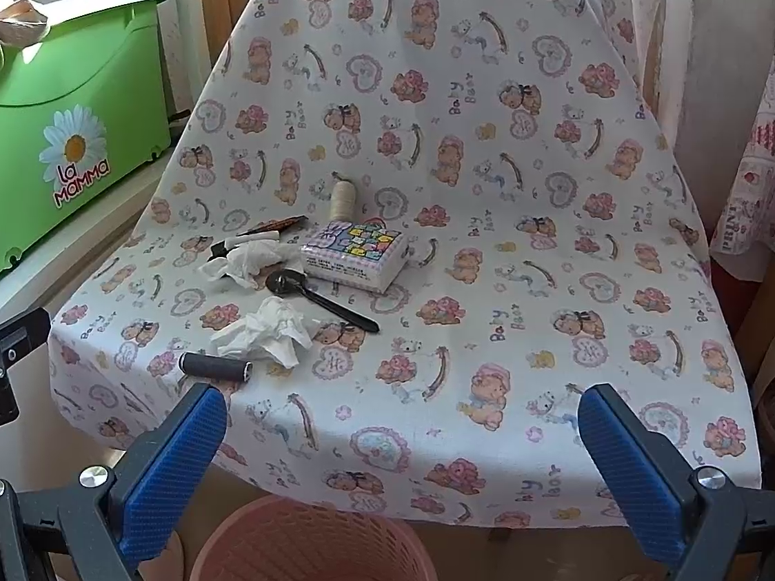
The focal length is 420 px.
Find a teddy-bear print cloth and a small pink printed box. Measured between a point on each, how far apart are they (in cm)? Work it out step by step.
Teddy-bear print cloth: pixel (436, 46), depth ≈ 33.2 cm
Small pink printed box: pixel (359, 255), depth ≈ 31.2 cm
Difference across the image ≈ 19.1 cm
Depth difference = 33.2 − 31.2 = 2.0 cm
Distance = √(difference across the image² + depth difference²) = √(19.1² + 2.0²) = 19.2 cm
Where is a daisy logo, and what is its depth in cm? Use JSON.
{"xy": [76, 155], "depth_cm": 40.5}
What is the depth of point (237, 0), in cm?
64.3
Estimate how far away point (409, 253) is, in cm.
36.0
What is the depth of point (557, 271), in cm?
32.8
